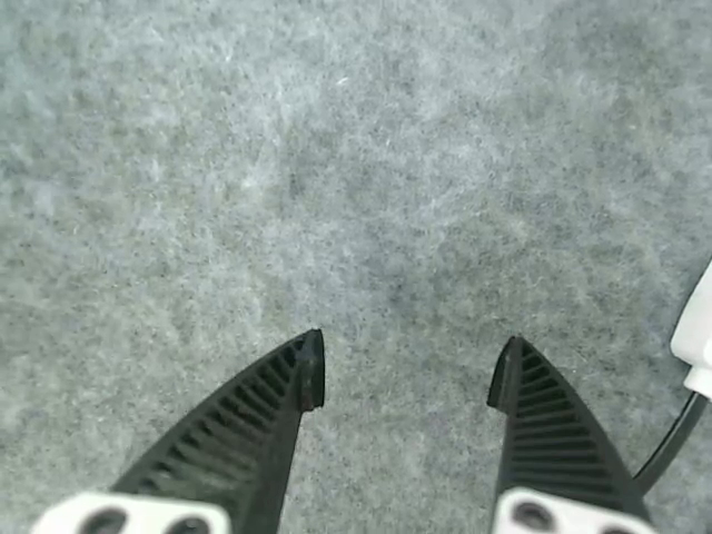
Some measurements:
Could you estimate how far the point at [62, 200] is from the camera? roughly 15.8 cm
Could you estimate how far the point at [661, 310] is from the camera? roughly 16.6 cm
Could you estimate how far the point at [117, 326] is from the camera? roughly 16.0 cm
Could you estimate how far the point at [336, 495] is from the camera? roughly 16.3 cm
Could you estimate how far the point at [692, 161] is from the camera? roughly 16.6 cm
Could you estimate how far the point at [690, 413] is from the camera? roughly 16.6 cm
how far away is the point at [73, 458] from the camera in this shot roughly 15.9 cm
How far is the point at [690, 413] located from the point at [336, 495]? roughly 11.9 cm
